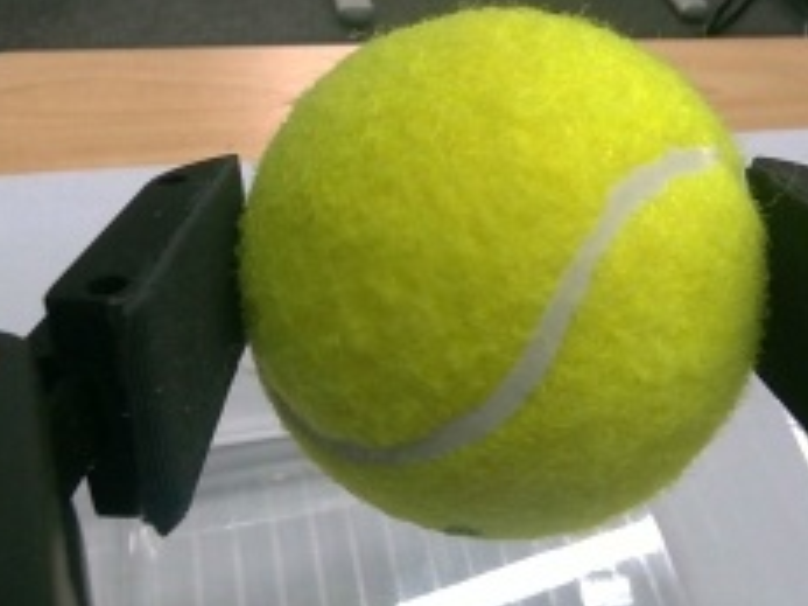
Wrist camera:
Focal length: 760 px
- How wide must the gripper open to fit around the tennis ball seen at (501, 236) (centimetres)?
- 6.6 cm
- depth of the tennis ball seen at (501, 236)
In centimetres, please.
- 8.1 cm
